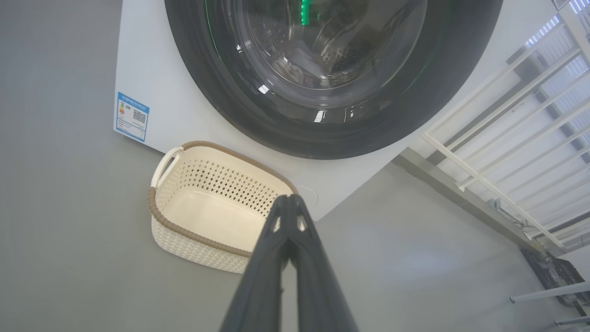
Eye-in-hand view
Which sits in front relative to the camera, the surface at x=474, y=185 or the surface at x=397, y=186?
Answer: The surface at x=397, y=186
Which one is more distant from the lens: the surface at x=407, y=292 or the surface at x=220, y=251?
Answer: The surface at x=407, y=292
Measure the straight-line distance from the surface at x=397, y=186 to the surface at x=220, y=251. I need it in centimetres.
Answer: ~103.8cm
